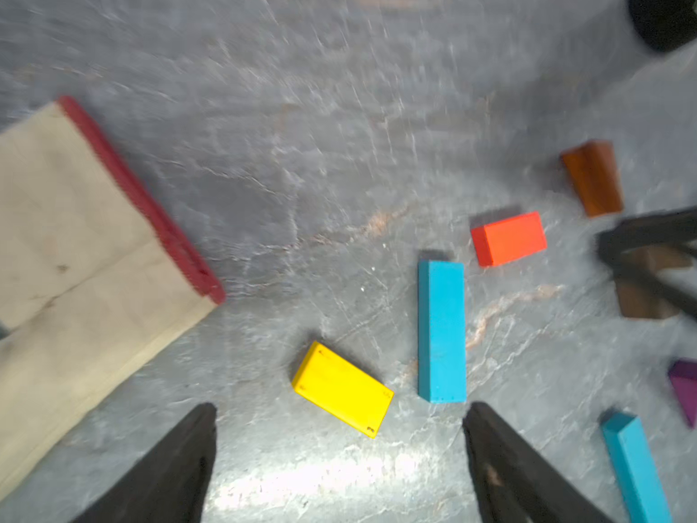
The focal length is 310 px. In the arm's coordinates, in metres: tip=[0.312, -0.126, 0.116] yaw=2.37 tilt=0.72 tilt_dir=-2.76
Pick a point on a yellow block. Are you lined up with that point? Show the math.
Yellow block: pixel (329, 382)
Spot straight below the gripper: (280, 364)
Gap right in the image ≈ 0.027 m
Gap up in the image ≈ -0.010 m
Image right, in the arm's axes = (cos(yaw), sin(yaw)) = (cos(2.37), sin(2.37)) = (-0.717, 0.697)
Image up, in the arm's axes = (-sin(yaw), cos(yaw)) = (-0.697, -0.717)
Move = gap right * image right + gap up * image up = 0.027 * (-0.717, 0.697) + (-0.010) * (-0.697, -0.717) = (-0.012, 0.026) m
Target = tip + move = (0.312, -0.126) + (-0.012, 0.026) = (0.300, -0.100) m
Distance to move = sqrt((-0.012)^2 + 0.026^2) = 0.029 m
Lined up (within 0.02 m)? 0.029 >= 0.02, so no
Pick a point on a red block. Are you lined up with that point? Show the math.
Red block: pixel (510, 238)
Spot straight below the gripper: (280, 364)
Gap right in the image ≈ 0.174 m
Gap up in the image ≈ 0.081 m
Image right, in the arm's axes = (cos(yaw), sin(yaw)) = (cos(2.37), sin(2.37)) = (-0.717, 0.697)
Image up, in the arm's axes = (-sin(yaw), cos(yaw)) = (-0.697, -0.717)
Move = gap right * image right + gap up * image up = 0.174 * (-0.717, 0.697) + 0.081 * (-0.697, -0.717) = (-0.181, 0.063) m
Target = tip + move = (0.312, -0.126) + (-0.181, 0.063) = (0.131, -0.063) m
Distance to move = sqrt((-0.181)^2 + 0.063^2) = 0.192 m
Lined up (within 0.02 m)? 0.192 >= 0.02, so no
